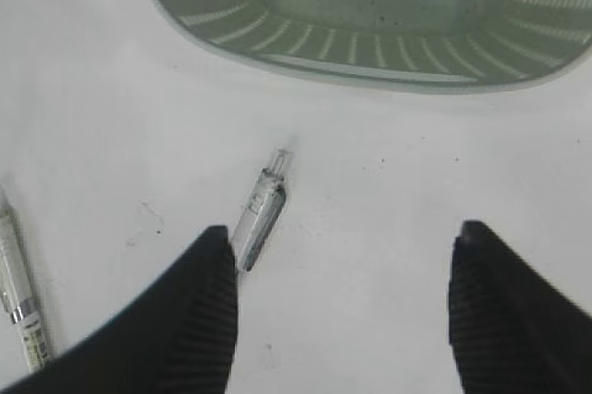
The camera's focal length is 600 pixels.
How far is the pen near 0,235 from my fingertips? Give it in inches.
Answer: 8.9in.
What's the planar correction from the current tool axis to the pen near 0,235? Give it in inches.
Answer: Left by 6.0in; down by 3.7in.
